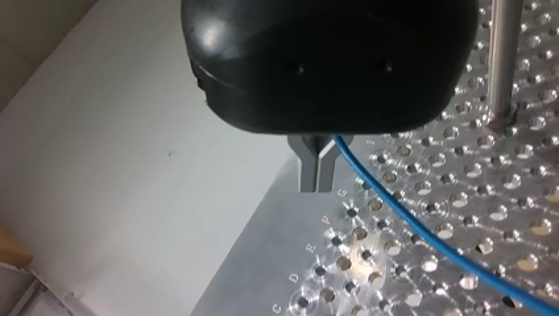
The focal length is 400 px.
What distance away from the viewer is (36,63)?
2.04 metres

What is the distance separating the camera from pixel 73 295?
46.34 inches

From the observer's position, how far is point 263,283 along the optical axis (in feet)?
0.78

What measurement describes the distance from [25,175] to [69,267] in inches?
22.46

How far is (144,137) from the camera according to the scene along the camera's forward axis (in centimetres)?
142.9

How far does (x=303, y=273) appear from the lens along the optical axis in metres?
0.23

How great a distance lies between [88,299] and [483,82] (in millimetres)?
1204

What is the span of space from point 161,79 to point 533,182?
152.9 centimetres

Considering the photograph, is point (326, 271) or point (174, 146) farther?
point (174, 146)

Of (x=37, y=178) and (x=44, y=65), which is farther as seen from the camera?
(x=44, y=65)

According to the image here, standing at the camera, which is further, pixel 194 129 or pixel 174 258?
pixel 194 129

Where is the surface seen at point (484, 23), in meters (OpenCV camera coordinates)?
(0.137, -0.101, 0.275)

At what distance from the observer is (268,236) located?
25.3cm

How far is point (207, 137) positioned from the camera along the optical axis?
1.31m

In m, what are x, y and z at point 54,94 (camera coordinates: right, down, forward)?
(-1.046, -0.349, 1.835)

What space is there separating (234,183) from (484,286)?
1.00 m

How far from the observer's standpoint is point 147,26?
1.82 meters

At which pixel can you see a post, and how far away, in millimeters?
[505, 59], 194 millimeters
